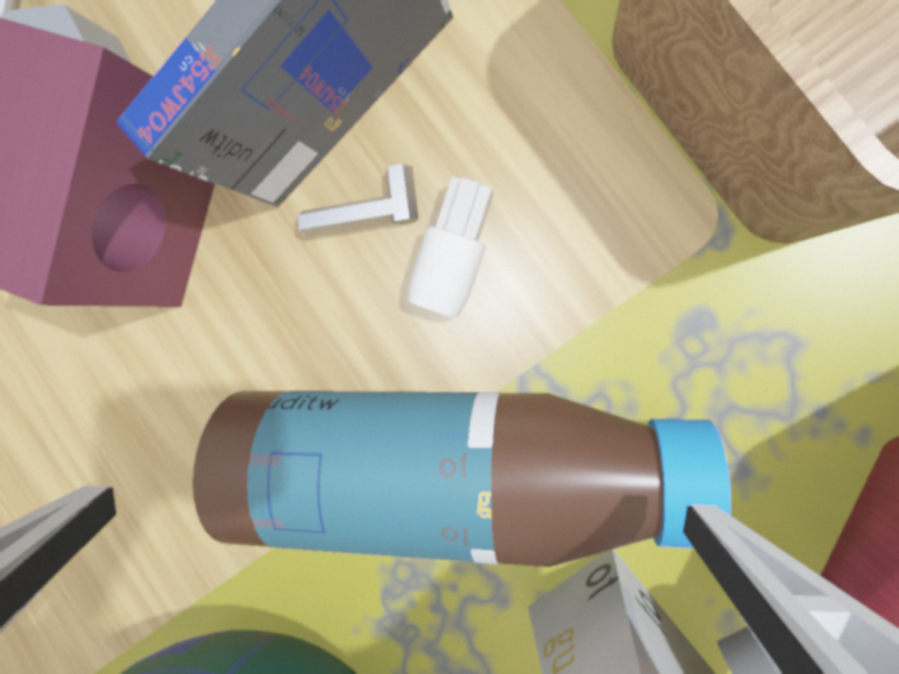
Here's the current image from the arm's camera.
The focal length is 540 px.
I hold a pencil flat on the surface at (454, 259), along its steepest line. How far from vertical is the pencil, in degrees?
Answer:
88 deg
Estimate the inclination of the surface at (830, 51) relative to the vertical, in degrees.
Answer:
90 deg
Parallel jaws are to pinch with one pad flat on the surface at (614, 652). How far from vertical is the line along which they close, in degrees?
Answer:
90 deg
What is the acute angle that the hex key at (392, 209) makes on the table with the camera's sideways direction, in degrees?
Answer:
7 deg
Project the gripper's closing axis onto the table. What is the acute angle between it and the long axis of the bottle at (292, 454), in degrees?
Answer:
3 deg
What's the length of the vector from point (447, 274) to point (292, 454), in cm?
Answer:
6 cm
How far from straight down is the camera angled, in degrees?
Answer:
12 deg
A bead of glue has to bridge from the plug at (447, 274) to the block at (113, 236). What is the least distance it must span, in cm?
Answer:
7 cm
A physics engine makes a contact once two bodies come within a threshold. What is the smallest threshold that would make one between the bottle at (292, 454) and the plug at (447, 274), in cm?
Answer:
2 cm
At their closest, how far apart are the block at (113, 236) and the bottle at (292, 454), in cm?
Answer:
4 cm
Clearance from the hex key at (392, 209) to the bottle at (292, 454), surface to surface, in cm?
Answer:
5 cm
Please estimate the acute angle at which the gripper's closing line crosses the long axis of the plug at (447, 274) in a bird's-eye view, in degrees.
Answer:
74 deg
